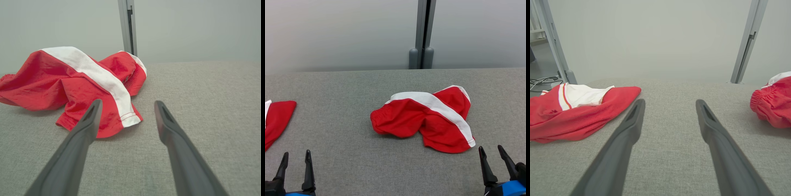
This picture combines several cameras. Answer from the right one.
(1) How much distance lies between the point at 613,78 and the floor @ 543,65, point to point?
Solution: 167.6 cm
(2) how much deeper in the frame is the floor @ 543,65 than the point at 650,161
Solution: The floor @ 543,65 is farther by 143.9 cm.
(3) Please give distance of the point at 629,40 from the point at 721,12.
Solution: They're about 45.7 cm apart.
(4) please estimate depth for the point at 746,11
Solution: Around 52.5 cm.
